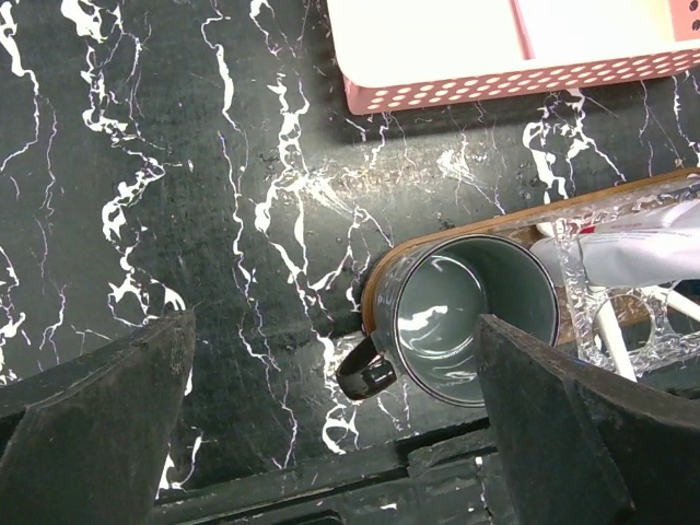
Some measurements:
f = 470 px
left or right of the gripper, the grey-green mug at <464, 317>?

To grasp the grey-green mug at <464, 317>, the jaws have to slide right.

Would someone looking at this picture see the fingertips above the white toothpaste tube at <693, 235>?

No.

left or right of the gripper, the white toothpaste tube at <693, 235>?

To grasp the white toothpaste tube at <693, 235>, the jaws have to slide right.

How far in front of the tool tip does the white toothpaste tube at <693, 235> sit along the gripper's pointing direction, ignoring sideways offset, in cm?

Ignoring sideways offset, the white toothpaste tube at <693, 235> is ahead of the fingertips along the approach axis by 5.7 centimetres.

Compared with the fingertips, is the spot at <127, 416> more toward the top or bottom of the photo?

The spot at <127, 416> is closer to the bottom edge than the fingertips.

